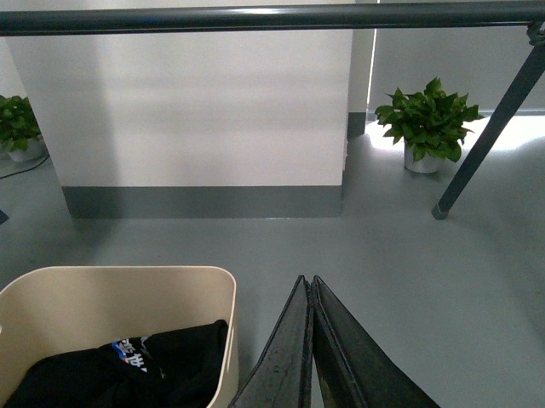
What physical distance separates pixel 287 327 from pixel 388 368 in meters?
0.022

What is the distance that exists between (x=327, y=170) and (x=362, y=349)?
99.4 centimetres

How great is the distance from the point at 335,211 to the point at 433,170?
22.22 inches

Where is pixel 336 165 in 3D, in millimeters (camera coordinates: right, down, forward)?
(194, -130, 1033)

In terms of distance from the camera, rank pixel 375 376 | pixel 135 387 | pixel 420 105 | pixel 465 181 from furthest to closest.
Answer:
pixel 420 105 > pixel 465 181 > pixel 135 387 > pixel 375 376

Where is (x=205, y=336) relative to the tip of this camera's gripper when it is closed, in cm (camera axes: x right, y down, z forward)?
(-12.3, 19.7, 47.7)

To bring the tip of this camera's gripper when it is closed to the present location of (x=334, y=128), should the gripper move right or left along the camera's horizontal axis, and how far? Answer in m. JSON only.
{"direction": "right", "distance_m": 0.168}

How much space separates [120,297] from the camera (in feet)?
1.970

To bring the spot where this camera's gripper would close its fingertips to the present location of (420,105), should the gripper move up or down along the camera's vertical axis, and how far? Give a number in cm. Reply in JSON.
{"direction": "up", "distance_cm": 41.4}

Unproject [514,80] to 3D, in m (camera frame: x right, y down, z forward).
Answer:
(0.513, -0.272, 0.712)

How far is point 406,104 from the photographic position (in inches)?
51.80

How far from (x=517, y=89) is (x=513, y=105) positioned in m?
0.038

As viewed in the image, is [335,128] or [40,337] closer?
[40,337]

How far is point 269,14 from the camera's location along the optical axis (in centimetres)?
54.7

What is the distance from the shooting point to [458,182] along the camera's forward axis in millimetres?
963

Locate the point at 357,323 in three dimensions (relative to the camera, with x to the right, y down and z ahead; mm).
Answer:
(19, 26, 76)

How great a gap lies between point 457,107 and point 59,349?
1.441 m

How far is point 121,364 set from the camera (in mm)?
589

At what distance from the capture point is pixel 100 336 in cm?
64.1

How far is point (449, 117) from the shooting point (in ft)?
4.200

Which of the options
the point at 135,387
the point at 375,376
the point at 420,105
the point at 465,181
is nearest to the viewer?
the point at 375,376

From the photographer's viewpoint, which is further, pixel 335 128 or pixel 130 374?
pixel 335 128

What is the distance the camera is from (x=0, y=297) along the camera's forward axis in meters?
0.499

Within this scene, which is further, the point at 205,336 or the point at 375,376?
the point at 205,336

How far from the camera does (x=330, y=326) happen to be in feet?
0.250

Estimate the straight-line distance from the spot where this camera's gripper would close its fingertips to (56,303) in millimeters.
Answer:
637

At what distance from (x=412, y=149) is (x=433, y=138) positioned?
9.8cm
